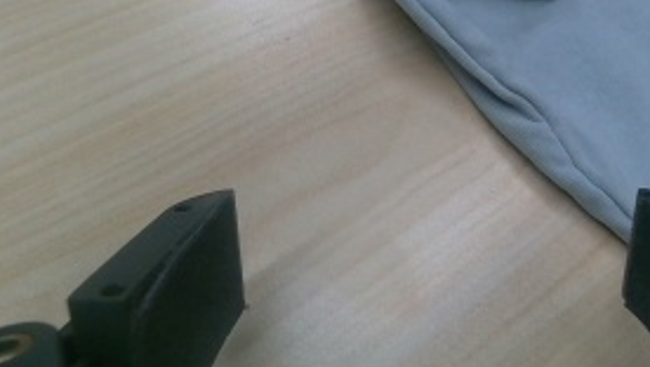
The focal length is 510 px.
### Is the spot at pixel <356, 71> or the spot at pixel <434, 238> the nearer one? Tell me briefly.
The spot at pixel <434, 238>, by the look of it.

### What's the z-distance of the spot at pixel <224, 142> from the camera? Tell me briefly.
Somewhere near 5.4 inches.

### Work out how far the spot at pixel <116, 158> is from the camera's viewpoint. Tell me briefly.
Maybe 5.3 inches.

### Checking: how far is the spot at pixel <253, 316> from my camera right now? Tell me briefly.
4.5 inches, roughly.

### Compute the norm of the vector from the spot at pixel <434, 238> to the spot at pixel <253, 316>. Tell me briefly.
Roughly 1.8 inches.

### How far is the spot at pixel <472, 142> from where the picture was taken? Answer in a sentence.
It's roughly 5.2 inches from the lens.

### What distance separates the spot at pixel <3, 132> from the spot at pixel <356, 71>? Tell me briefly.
Around 3.7 inches.

